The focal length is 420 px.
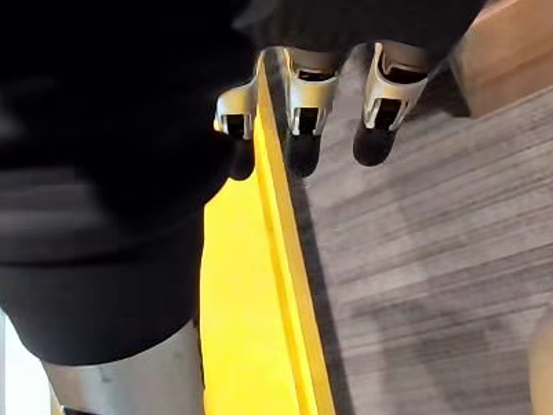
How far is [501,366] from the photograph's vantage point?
0.541m

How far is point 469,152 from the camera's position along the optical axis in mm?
645

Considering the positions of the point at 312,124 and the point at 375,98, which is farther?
the point at 312,124

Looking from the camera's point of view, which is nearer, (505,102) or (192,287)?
(192,287)

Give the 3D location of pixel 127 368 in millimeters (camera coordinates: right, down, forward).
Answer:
(-22, 24, 58)

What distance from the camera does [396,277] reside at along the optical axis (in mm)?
635

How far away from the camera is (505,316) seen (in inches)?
21.91

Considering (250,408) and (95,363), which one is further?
(250,408)

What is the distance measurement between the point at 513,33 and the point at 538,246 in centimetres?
25.5

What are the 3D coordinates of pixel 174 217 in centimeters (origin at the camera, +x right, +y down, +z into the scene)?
(-1.4, 0.1, 5.5)

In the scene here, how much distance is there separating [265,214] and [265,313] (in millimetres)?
123

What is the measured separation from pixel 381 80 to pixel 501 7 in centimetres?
41.3

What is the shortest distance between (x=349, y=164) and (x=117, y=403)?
69.3 centimetres

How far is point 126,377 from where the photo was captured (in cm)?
5.8

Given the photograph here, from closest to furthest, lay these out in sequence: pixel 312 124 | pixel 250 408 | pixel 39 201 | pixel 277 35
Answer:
1. pixel 39 201
2. pixel 277 35
3. pixel 312 124
4. pixel 250 408

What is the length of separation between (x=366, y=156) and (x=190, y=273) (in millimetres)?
140

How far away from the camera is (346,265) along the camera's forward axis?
2.222 feet

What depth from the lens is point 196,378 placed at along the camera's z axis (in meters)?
0.068

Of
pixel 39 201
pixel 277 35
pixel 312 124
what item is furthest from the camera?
pixel 312 124

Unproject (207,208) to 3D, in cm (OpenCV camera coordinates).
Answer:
(-9.3, 0.2, 56.1)

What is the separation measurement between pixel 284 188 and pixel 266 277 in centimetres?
13.8

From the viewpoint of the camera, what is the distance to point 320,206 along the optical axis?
2.399ft

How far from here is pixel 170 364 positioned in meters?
0.061
